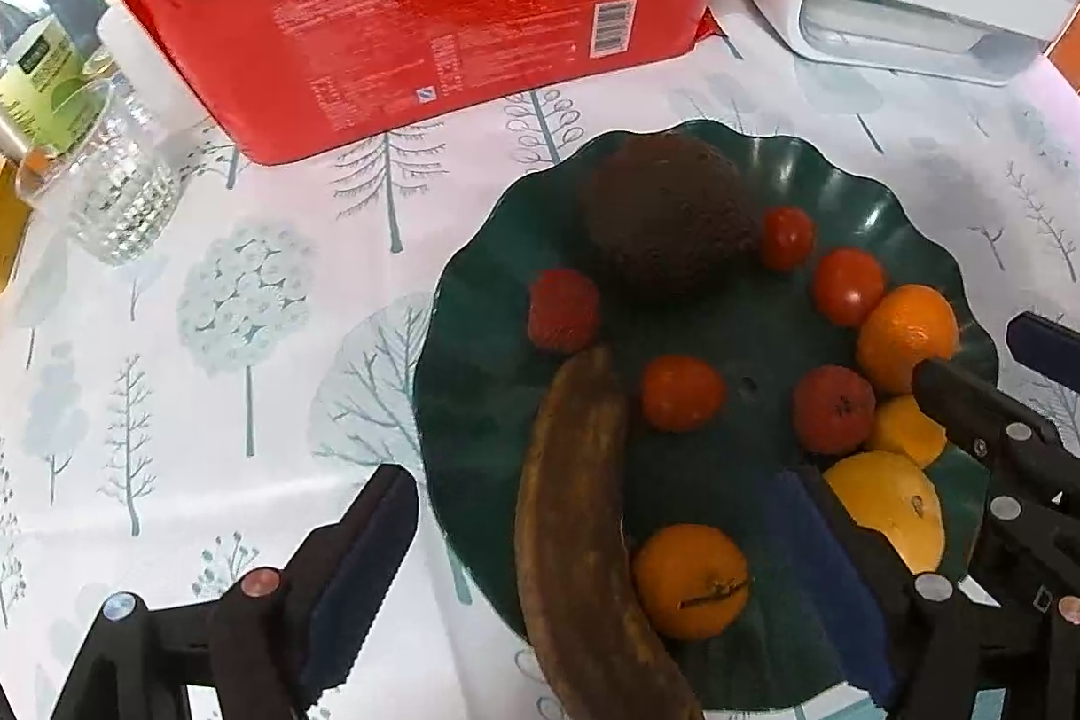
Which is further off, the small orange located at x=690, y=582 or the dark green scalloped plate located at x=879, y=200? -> dark green scalloped plate
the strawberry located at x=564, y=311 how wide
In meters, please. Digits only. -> 0.026
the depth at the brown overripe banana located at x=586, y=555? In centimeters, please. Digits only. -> 14.9
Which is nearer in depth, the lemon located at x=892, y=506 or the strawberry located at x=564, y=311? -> lemon
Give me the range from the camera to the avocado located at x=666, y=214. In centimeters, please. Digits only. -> 18.6
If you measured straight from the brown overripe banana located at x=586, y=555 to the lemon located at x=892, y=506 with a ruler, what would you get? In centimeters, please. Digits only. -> 9.6
